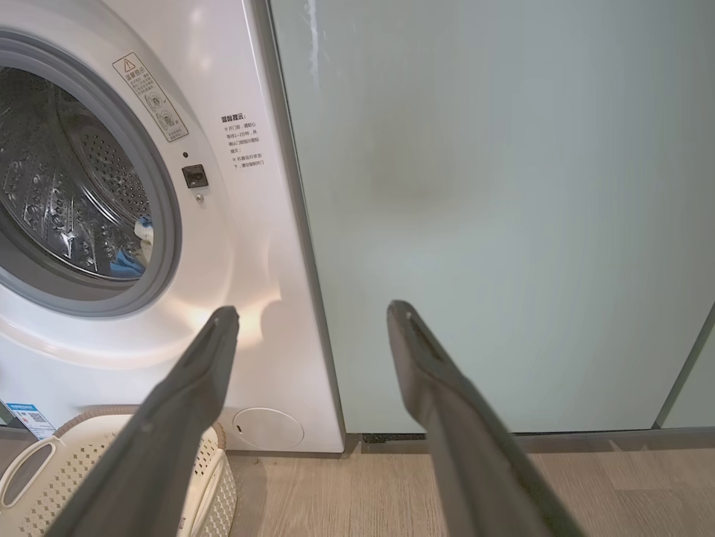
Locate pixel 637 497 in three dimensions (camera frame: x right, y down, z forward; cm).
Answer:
(38.3, 31.4, 52.5)

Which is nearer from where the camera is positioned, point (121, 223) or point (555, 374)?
point (555, 374)

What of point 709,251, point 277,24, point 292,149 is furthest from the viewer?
point 709,251

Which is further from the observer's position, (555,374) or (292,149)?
(555,374)

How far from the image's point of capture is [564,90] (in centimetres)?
30.0

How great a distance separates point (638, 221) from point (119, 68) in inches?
19.34

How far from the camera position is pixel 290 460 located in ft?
1.937

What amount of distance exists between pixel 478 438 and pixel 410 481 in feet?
1.862

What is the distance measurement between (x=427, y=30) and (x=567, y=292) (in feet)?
0.952

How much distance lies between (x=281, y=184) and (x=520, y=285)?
0.868 ft

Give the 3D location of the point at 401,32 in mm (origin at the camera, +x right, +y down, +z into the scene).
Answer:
(33, -177, 276)

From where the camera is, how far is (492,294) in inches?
15.90

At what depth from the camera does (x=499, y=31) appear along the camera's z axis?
0.278 metres

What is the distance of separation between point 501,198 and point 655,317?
232 millimetres

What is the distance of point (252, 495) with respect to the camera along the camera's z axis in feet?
1.791

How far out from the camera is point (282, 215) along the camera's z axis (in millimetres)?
351

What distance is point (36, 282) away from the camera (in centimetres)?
44.0

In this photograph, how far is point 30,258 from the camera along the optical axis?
45.6 cm

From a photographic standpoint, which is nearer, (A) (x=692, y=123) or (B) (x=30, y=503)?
(A) (x=692, y=123)

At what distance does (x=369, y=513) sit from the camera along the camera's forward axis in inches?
20.43

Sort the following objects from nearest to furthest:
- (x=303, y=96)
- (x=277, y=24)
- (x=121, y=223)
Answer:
(x=277, y=24), (x=303, y=96), (x=121, y=223)

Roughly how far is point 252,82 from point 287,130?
0.158ft

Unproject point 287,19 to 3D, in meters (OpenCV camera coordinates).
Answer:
(-0.053, -0.188, 0.268)
